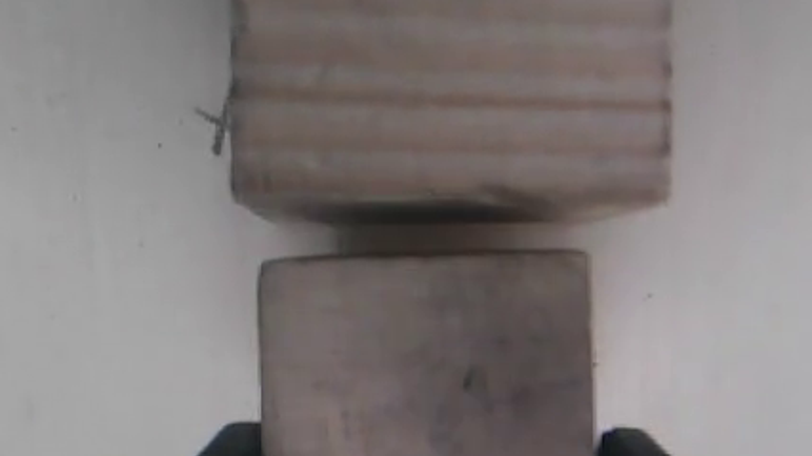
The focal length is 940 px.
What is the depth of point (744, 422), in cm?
15.6
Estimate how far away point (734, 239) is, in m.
0.157
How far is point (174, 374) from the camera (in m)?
0.152
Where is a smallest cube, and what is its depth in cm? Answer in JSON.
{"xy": [429, 376], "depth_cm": 10.9}
